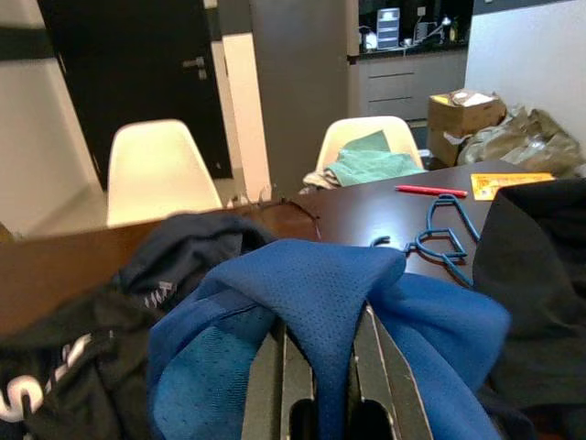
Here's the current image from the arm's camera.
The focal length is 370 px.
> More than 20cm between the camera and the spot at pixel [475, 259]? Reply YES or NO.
YES
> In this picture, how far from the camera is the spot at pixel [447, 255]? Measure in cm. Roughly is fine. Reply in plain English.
In this image, the depth of the spot at pixel [447, 255] is roughly 51cm.
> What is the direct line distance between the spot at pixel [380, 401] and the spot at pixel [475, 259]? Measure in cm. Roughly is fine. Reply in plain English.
The direct distance between the spot at pixel [380, 401] and the spot at pixel [475, 259] works out to 38cm.
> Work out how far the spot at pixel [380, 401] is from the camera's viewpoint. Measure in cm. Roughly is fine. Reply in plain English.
The z-distance from the camera to the spot at pixel [380, 401] is 7cm.
